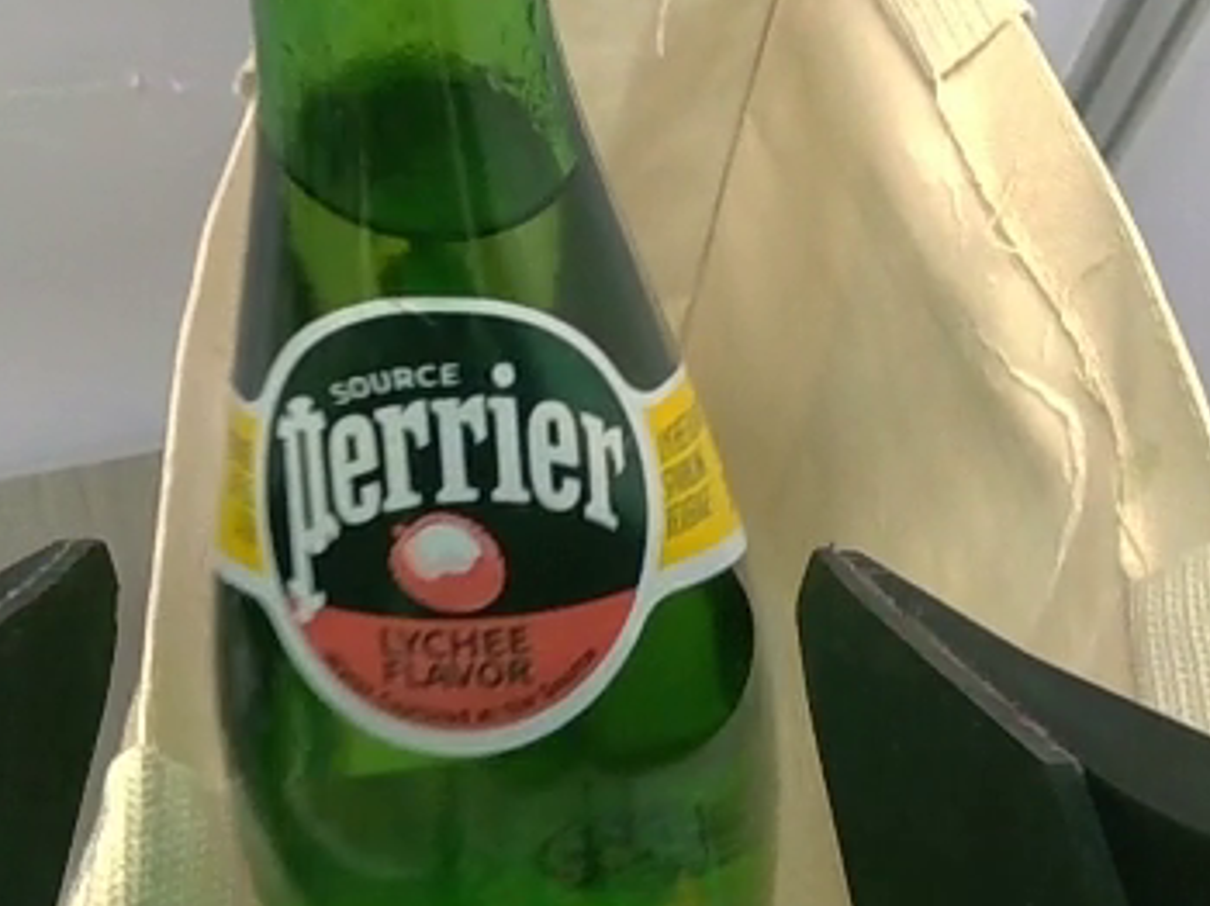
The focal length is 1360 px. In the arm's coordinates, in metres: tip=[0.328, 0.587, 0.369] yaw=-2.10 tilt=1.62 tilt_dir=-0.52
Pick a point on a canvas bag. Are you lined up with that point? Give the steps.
Canvas bag: at (897, 264)
Where the gripper would land if lowered straight down: (449, 579)
Gap right in the picture ~ 0.120 m
Gap up in the picture ~ 0.173 m
Picture right, in the arm's axes = (cos(yaw), sin(yaw)) = (cos(-2.10), sin(-2.10)) = (-0.505, -0.863)
Picture up, in the arm's axes = (-sin(yaw), cos(yaw)) = (0.863, -0.505)
Move = gap right * picture right + gap up * picture up = 0.120 * (-0.505, -0.863) + 0.173 * (0.863, -0.505) = (0.089, -0.191) m
Goal = tip + move = (0.328, 0.587) + (0.089, -0.191) = (0.417, 0.396) m
Distance to move = sqrt(0.089**2 + (-0.191)**2) = 0.211 m
Lined up (within 0.02 m)? 0.211 >= 0.02, so no
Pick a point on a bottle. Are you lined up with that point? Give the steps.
Bottle: at (496, 714)
Where the gripper would land if lowered straight down: (449, 579)
Gap right in the picture ~ 0.003 m
Gap up in the picture ~ -0.026 m
Picture right, in the arm's axes = (cos(yaw), sin(yaw)) = (cos(-2.10), sin(-2.10)) = (-0.505, -0.863)
Picture up, in the arm's axes = (-sin(yaw), cos(yaw)) = (0.863, -0.505)
Move = gap right * picture right + gap up * picture up = 0.003 * (-0.505, -0.863) + (-0.026) * (0.863, -0.505) = (-0.024, 0.011) m
Goal = tip + move = (0.328, 0.587) + (-0.024, 0.011) = (0.304, 0.598) m
Distance to move = sqrt((-0.024)**2 + 0.011**2) = 0.026 m
Lined up (within 0.02 m)? 0.026 >= 0.02, so no
